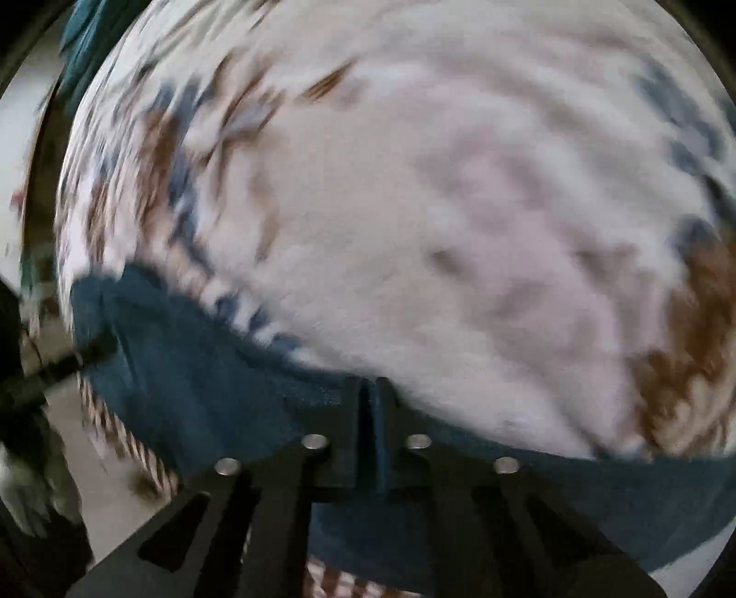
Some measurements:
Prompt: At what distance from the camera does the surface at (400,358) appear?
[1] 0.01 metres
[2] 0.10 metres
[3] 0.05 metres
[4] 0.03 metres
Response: [2]

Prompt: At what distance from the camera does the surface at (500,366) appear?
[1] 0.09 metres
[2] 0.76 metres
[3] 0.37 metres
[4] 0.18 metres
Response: [1]

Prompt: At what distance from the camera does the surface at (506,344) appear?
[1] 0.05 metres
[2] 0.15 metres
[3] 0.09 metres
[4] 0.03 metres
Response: [3]

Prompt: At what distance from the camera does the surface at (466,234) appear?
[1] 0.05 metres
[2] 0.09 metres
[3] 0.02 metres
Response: [2]

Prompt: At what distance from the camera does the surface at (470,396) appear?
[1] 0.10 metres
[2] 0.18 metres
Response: [1]

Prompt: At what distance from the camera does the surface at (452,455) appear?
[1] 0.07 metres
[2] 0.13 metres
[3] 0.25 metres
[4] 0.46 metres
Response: [1]

